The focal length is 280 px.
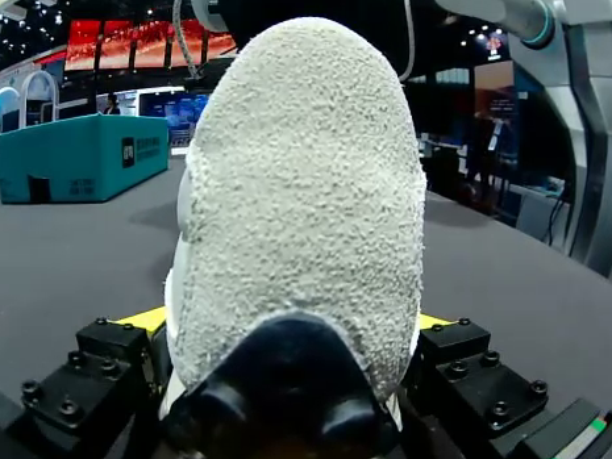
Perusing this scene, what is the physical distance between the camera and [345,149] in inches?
2.38

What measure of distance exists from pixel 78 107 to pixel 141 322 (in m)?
5.968

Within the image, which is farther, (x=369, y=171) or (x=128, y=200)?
(x=128, y=200)

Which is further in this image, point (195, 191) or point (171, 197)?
point (171, 197)

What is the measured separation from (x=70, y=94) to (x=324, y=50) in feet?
20.175

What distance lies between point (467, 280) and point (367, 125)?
196mm

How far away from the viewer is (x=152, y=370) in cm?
6.9

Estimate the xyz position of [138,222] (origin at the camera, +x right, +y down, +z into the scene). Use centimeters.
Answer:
(-20.0, -0.5, 29.1)

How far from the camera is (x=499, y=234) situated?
30.8 centimetres

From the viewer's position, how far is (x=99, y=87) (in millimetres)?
3616

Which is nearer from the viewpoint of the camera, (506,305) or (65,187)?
(506,305)

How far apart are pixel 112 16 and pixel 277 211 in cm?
623.5

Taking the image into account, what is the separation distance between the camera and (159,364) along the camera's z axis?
73mm

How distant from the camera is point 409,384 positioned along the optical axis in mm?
74

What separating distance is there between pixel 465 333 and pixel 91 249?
292 millimetres

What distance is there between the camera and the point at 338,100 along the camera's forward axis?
0.061m

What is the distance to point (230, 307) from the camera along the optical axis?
0.057 meters

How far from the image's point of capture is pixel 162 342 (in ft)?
0.254

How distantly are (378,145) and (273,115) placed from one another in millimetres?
26

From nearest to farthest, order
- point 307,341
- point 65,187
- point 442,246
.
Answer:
1. point 307,341
2. point 442,246
3. point 65,187

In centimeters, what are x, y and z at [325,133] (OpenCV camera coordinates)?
(0.5, -2.2, 6.0)

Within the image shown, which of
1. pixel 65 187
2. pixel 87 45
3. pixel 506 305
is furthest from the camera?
pixel 87 45

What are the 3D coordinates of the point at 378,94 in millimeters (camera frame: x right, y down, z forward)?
(19, -34, 63)
